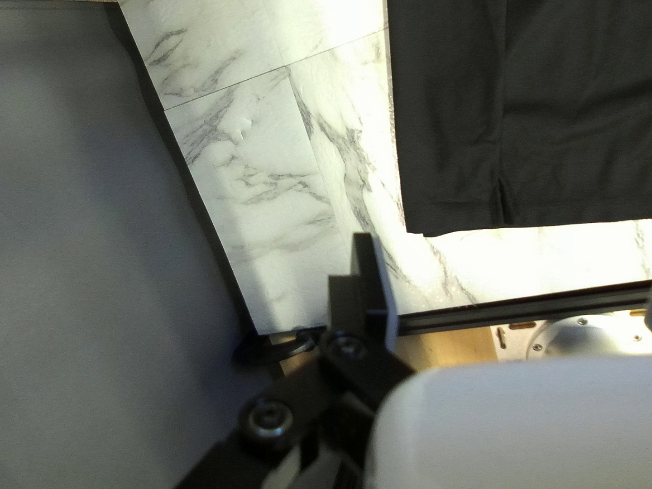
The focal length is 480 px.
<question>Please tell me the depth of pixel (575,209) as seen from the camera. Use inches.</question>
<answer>about 19.4 in</answer>
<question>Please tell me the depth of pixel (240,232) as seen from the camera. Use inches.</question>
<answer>about 23.8 in</answer>
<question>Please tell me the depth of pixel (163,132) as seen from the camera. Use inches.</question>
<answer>about 22.8 in</answer>
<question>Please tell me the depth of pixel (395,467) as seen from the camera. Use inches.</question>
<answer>about 2.7 in</answer>
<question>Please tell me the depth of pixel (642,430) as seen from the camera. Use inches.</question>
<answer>about 2.8 in</answer>
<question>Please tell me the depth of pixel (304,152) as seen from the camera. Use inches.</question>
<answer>about 21.4 in</answer>
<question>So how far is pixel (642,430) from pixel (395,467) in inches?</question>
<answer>about 1.4 in</answer>
